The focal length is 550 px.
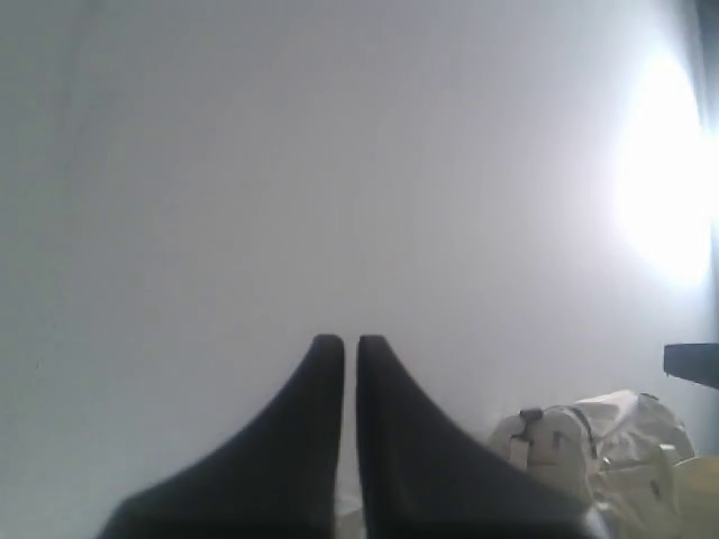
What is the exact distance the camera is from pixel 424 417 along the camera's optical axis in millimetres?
85

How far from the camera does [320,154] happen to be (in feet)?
2.968

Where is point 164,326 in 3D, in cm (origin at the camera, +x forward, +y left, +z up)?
(73.3, 25.4, -10.7)

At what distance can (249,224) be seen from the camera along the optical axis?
32.19 inches

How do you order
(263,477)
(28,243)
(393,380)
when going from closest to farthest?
(263,477)
(393,380)
(28,243)

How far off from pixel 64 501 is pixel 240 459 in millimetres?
712

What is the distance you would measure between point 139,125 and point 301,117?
0.824ft

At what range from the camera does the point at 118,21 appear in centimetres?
75.1

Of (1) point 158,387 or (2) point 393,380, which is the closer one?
(2) point 393,380

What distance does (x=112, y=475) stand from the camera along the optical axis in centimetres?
67.5

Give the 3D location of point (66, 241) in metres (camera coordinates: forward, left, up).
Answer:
(0.683, 0.356, 0.004)

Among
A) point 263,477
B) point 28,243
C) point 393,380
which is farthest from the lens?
point 28,243

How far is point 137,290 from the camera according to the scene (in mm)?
721

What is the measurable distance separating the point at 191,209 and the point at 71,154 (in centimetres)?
16.0

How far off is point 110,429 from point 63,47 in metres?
0.483

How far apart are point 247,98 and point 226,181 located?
137 millimetres

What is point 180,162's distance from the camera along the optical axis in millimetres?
774

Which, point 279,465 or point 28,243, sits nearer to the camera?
point 279,465

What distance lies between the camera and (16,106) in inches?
26.51

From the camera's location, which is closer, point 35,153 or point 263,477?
point 263,477

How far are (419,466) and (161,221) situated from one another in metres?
0.738

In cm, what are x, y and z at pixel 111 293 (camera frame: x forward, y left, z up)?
(70.3, 31.0, -6.2)

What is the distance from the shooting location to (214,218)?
78.9 cm
